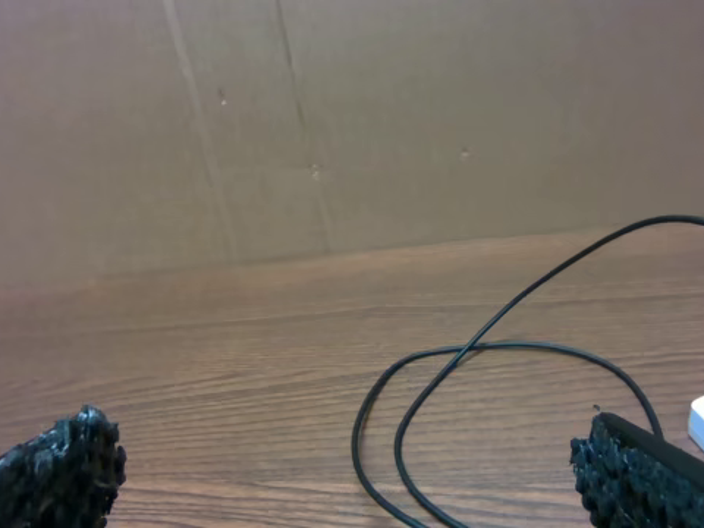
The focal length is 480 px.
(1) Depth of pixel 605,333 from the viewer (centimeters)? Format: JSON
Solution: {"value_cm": 40.0}
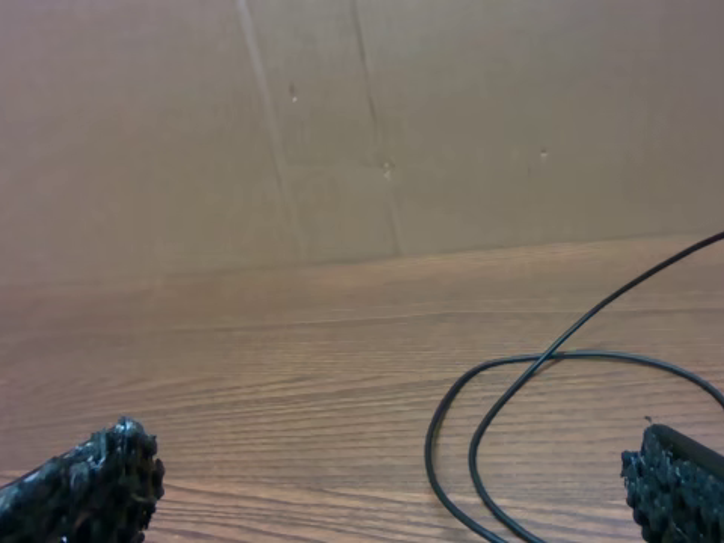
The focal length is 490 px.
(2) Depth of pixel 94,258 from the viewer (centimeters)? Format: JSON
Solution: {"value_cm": 82.2}
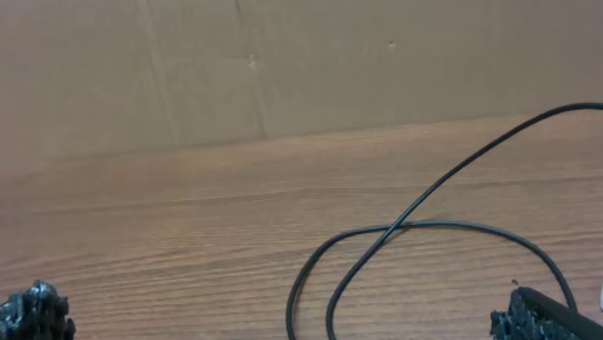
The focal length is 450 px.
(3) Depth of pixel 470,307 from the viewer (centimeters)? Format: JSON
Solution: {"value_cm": 32.8}
